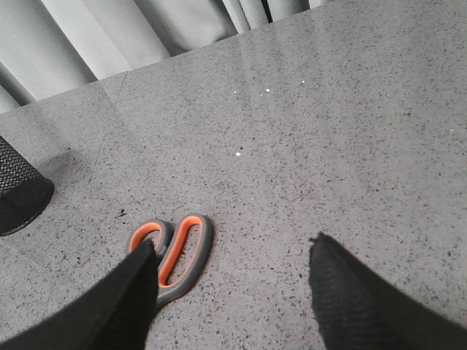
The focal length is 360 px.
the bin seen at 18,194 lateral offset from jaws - left 235mm
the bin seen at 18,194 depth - 394mm
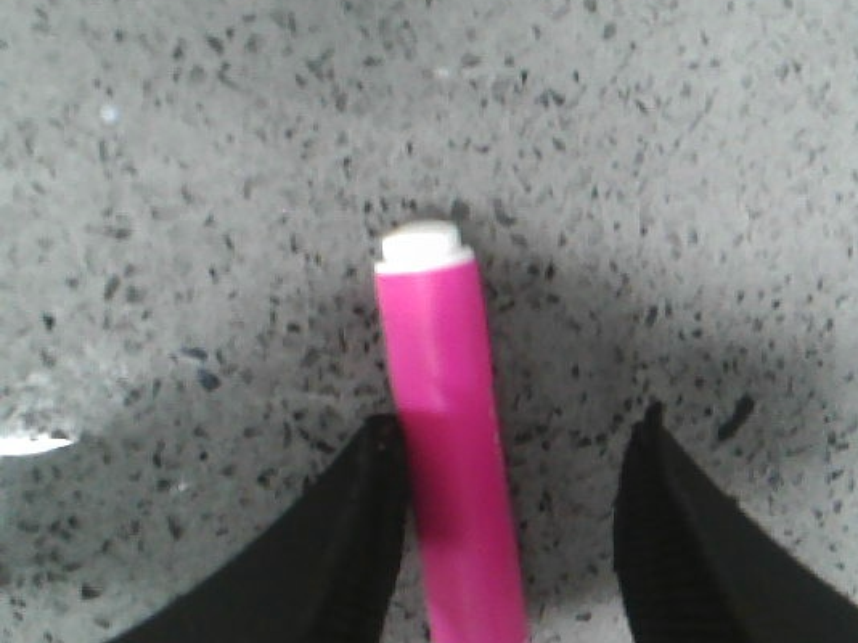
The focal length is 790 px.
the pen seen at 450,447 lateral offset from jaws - left 9mm
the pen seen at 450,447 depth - 110mm
